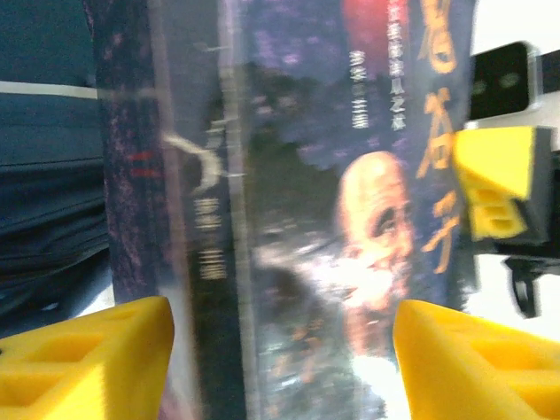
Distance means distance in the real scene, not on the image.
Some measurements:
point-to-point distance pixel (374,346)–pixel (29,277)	17 cm
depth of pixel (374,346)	12 cm
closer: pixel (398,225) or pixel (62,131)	Pixel (398,225)
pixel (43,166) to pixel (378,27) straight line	20 cm
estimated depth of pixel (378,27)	11 cm
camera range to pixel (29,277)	18 cm
